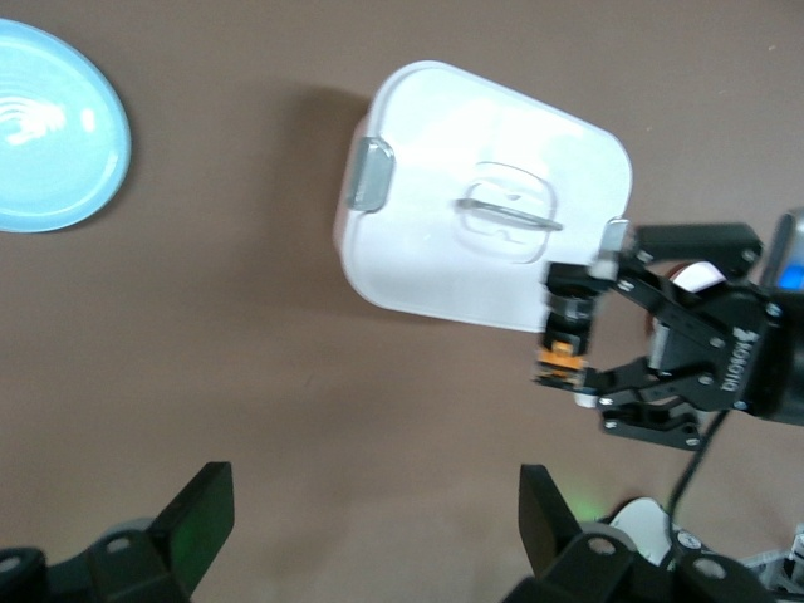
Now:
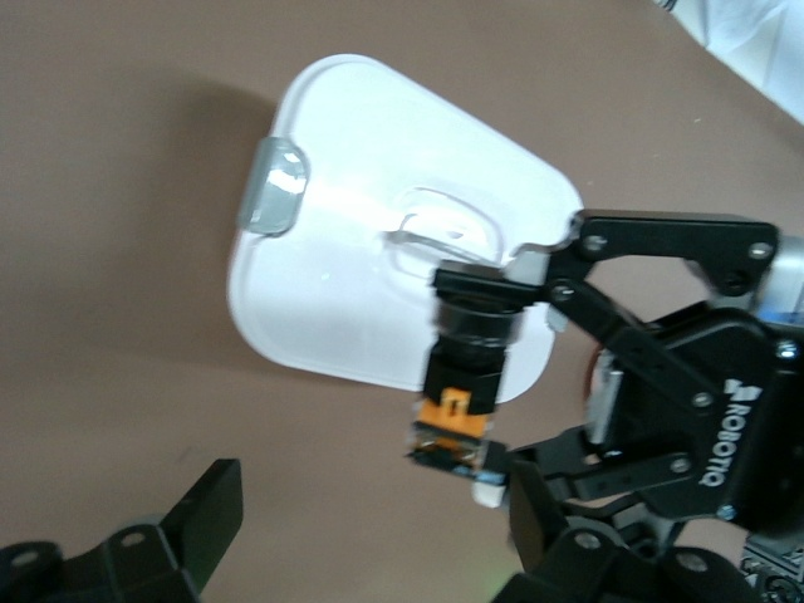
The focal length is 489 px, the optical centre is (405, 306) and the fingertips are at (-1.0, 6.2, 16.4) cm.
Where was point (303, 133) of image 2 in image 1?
[390, 130]
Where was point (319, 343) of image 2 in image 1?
[412, 291]
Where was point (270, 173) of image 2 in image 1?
[367, 166]
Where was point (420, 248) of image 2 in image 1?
[484, 211]
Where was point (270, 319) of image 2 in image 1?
[374, 276]
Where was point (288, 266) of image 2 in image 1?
[384, 234]
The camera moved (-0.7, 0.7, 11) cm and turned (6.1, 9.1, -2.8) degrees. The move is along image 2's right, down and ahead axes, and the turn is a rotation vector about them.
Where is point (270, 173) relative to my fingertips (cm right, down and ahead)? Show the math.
Same point in image 1: (367, 166)
Lens distortion: small
With the camera's turn undone = (367, 166) rotated by (-6.1, -9.1, 2.8) degrees = (295, 215)
Shift in y = 215 - 173 = 42 px
Pixels from centre = 215 - 306 = -91 px
Depth = (focal length * move down - pixels from centre * move ahead) / shift = (489 * 0.7 - (-91) * 11) / 42 = (342.3 - (-1001)) / 42 = 1343.3 / 42 = 32.0 cm
Right of the camera = (x - centre x) * depth / focal length = (270 - 405) * 32.0 / 489 = -8.8 cm
Down from the camera = (y - centre y) * depth / focal length = (173 - 306) * 32.0 / 489 = -8.7 cm
Offset = (right, down, depth) - fingertips = (-8.8, -8.7, 32.0) - (-1.0, 6.2, 16.4) = (-7.8, -14.9, 15.6) cm
Is that point where the fingertips would close? no
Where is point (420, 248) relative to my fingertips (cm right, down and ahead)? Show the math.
Same point in image 1: (484, 211)
Lens distortion: small
With the camera's turn undone = (484, 211) rotated by (-6.1, -9.1, 2.8) degrees = (408, 267)
Shift in y = 267 - 248 = 19 px
Pixels from centre = 267 - 306 = -39 px
Depth = (focal length * move down - pixels from centre * move ahead) / shift = (489 * 0.7 - (-39) * 11) / 19 = (342.3 - (-429)) / 19 = 771.3 / 19 = 40.6 cm
Right of the camera = (x - centre x) * depth / focal length = (420 - 405) * 40.6 / 489 = 1.2 cm
Down from the camera = (y - centre y) * depth / focal length = (248 - 306) * 40.6 / 489 = -4.8 cm
Offset = (right, down, depth) - fingertips = (1.2, -4.8, 40.6) - (-1.0, 6.2, 16.4) = (2.2, -11.0, 24.2) cm
Is that point where the fingertips would close? no
